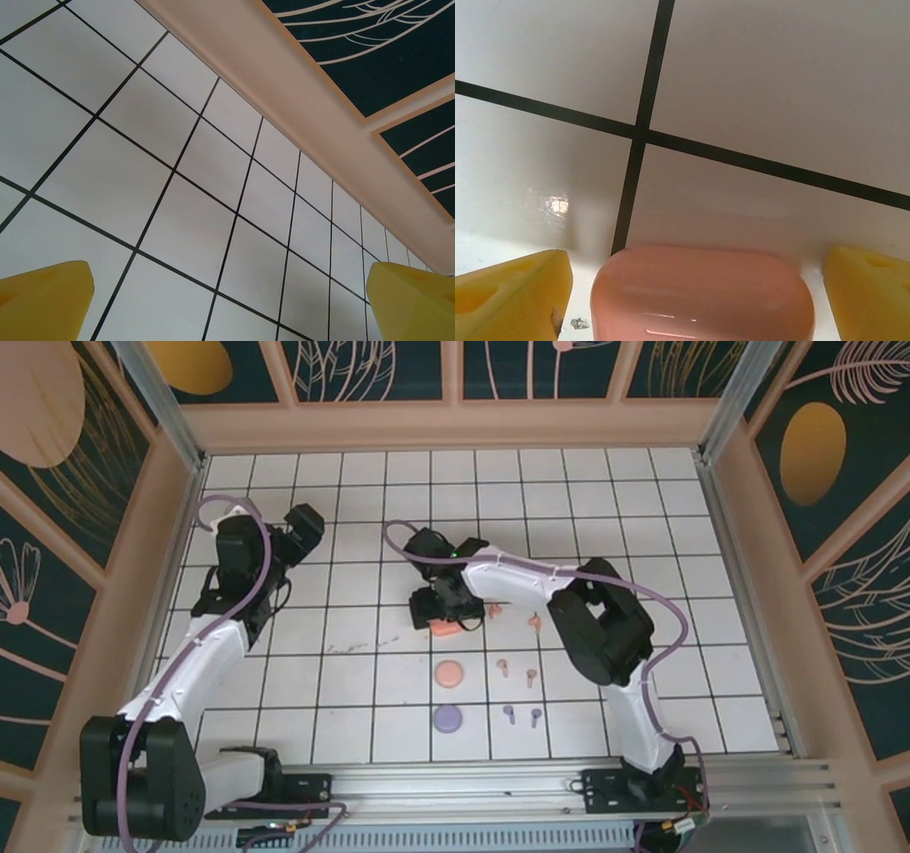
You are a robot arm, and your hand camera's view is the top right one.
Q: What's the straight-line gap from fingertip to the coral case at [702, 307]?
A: 0.013 m.
